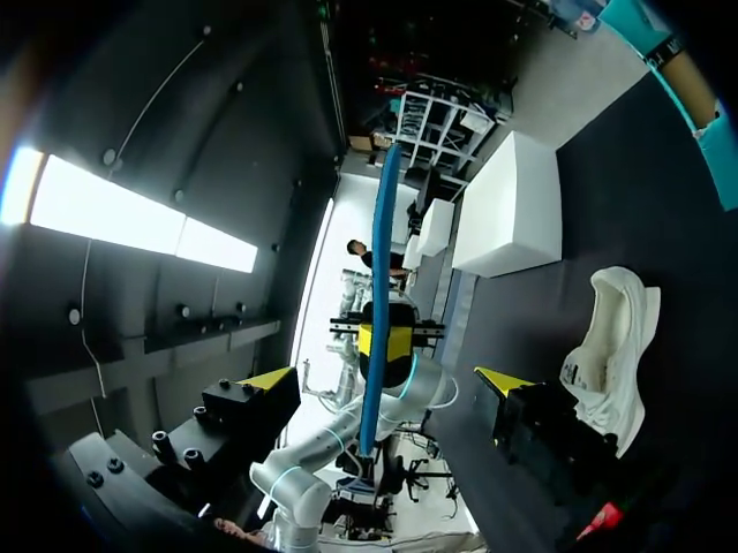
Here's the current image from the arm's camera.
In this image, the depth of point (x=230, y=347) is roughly 9.4 feet.
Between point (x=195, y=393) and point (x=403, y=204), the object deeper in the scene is point (x=403, y=204).
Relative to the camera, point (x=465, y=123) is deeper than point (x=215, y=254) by 3.8 feet.
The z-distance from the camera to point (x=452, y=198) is 13.4 feet.
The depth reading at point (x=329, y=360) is 15.5 feet.
